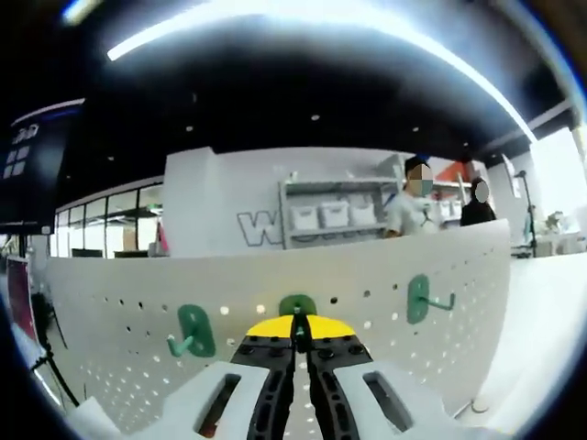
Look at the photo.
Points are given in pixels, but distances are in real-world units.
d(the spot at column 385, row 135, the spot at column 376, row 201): 1.08 m.
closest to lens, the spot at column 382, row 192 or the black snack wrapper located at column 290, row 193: Not in the image.
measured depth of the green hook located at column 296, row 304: 0.12 m.
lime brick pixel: Not in this picture.
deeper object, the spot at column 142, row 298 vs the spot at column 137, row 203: The spot at column 137, row 203.
